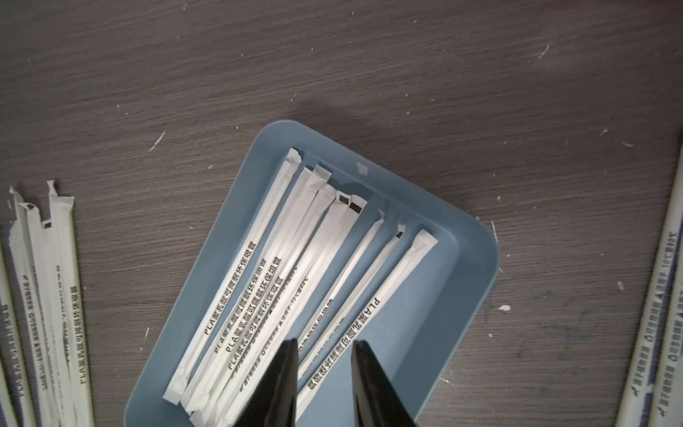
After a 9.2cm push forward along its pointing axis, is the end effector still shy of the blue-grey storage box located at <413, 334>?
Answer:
no
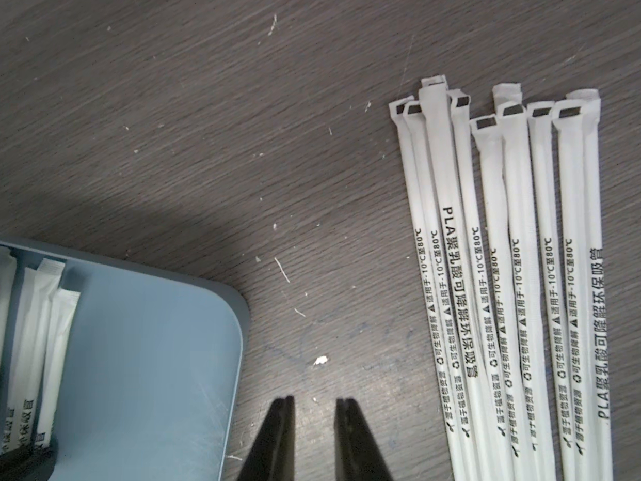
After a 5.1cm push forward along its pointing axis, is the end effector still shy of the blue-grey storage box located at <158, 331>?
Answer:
yes
